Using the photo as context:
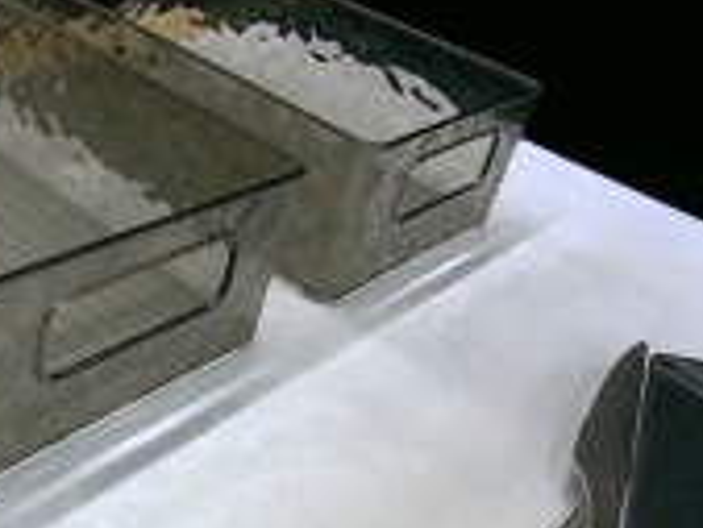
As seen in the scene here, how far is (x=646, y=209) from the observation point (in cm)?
57.1

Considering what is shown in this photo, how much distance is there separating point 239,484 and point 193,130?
14.0 centimetres

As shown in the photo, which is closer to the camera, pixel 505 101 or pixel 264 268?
pixel 264 268

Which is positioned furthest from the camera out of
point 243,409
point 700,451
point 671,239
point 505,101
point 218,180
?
point 671,239

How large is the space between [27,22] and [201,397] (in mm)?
191

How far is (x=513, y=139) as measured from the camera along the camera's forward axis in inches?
18.51

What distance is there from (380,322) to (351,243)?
3.8 centimetres

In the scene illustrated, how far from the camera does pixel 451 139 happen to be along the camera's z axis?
15.91 inches

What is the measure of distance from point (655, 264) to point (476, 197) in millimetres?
114

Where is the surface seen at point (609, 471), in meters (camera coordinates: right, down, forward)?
(0.090, 0.074, 0.330)

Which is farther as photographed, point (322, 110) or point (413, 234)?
point (322, 110)

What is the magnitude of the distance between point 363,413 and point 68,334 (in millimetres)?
114

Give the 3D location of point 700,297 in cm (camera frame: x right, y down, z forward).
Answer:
(17.7, 1.9, 49.4)

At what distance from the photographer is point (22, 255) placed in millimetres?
361

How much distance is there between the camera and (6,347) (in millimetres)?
236

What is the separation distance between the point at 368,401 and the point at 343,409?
1.3 cm

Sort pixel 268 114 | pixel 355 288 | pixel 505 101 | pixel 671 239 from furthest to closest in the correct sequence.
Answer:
pixel 671 239
pixel 505 101
pixel 355 288
pixel 268 114

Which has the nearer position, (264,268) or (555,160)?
(264,268)

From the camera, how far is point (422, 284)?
1.417 feet

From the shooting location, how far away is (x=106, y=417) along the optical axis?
295mm

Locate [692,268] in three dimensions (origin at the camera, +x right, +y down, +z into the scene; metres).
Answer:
(0.182, 0.004, 0.520)

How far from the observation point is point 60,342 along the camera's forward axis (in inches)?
12.47

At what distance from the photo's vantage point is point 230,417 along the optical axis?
1.038 ft
